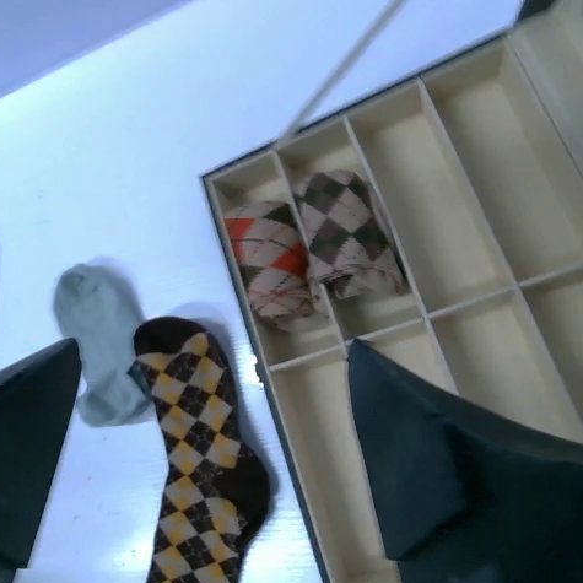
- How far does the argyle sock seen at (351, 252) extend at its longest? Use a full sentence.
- The span of the argyle sock seen at (351, 252) along its longest direction is 88 millimetres.
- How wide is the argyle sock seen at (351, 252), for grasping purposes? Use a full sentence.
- A gripper closing on the argyle sock seen at (351, 252) needs an opening of about 53 millimetres.
